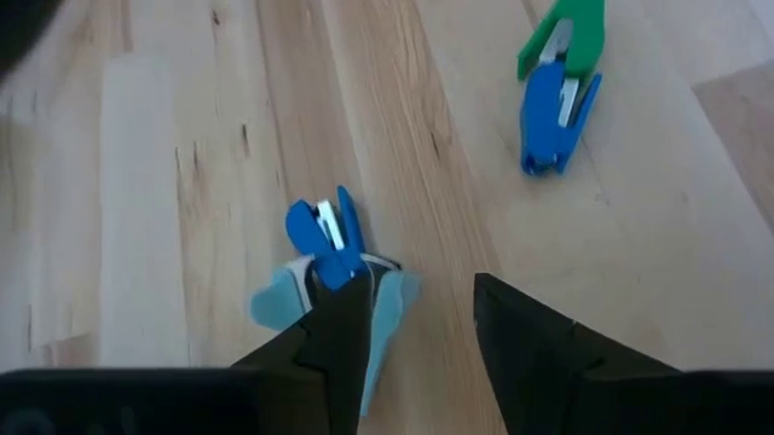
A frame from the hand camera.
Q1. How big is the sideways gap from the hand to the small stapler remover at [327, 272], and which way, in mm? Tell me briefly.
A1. Estimate: 32mm left.

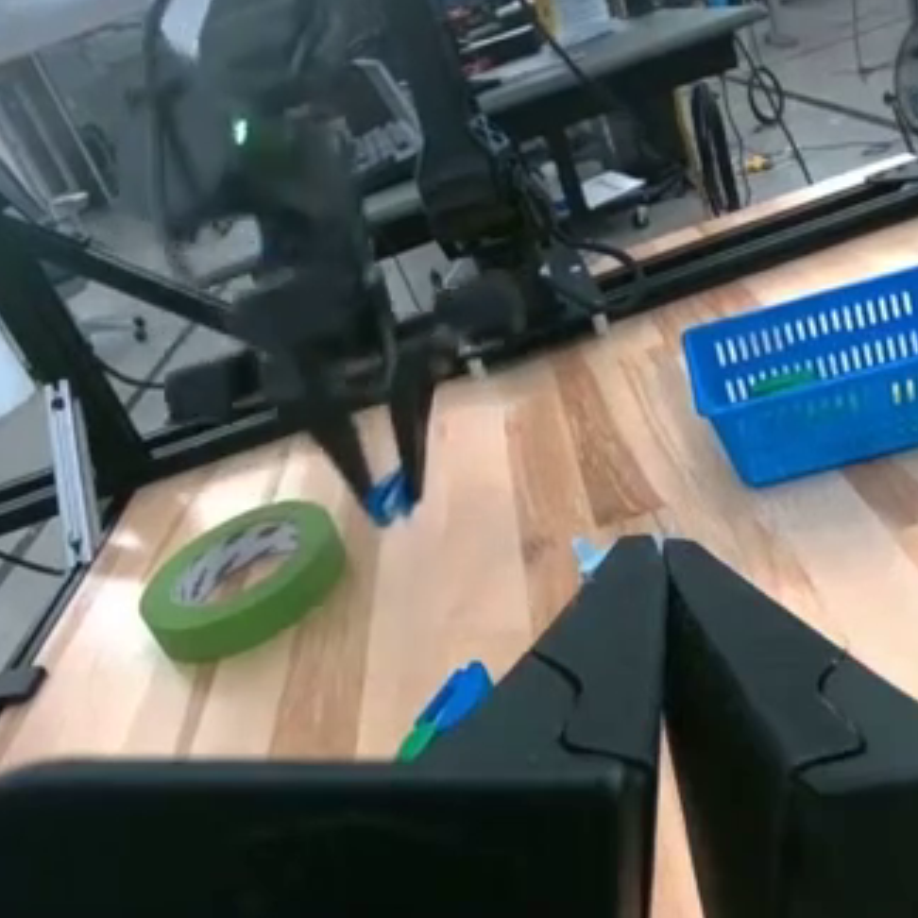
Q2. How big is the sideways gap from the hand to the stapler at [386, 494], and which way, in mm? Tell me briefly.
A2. Estimate: 110mm left.

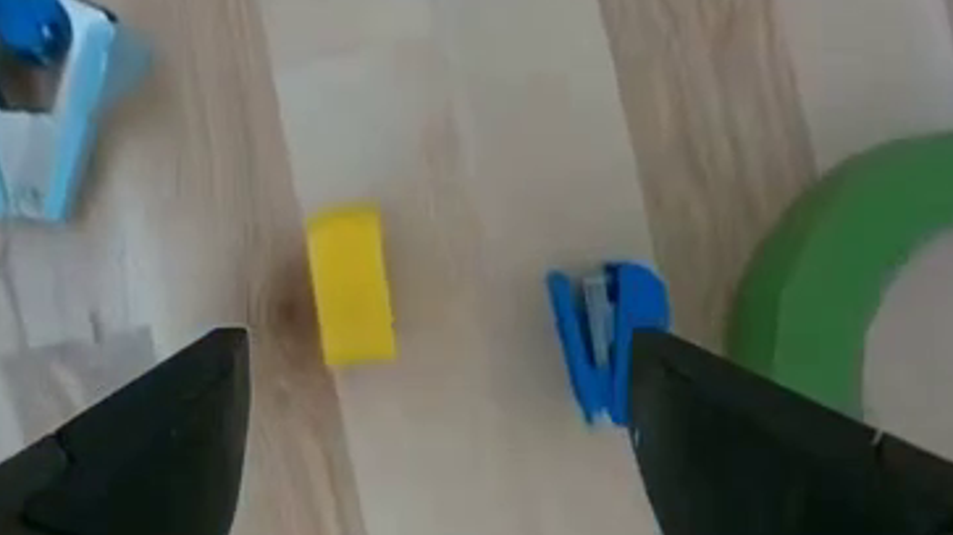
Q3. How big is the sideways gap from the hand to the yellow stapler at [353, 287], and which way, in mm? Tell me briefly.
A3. Estimate: 13mm left.

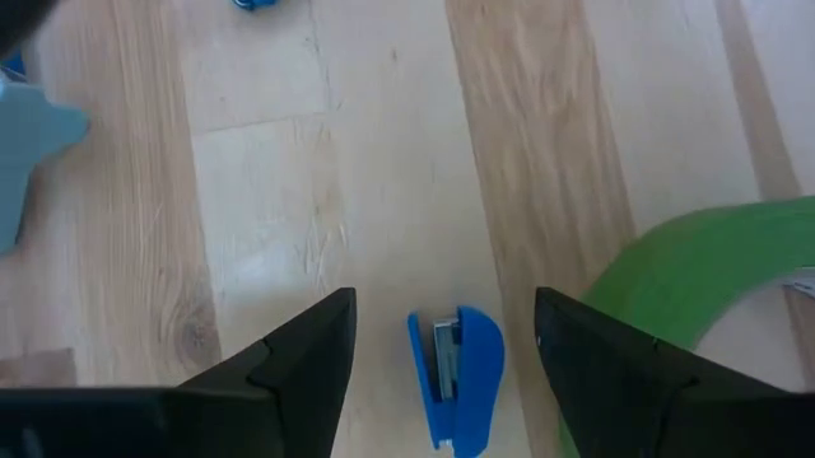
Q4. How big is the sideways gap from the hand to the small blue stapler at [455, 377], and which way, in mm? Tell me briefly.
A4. Estimate: 2mm right.

